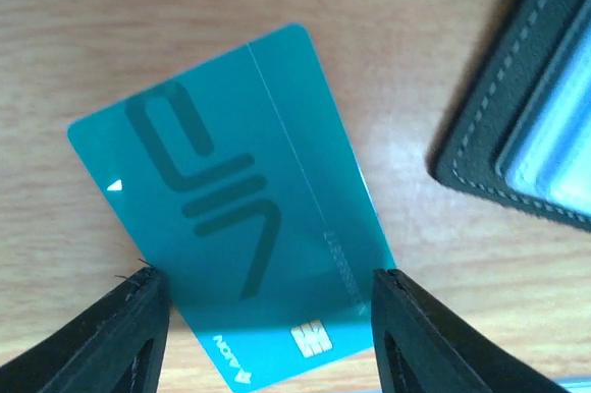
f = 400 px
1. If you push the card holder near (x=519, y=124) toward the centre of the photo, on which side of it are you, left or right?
right
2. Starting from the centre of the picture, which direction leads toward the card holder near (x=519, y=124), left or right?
right
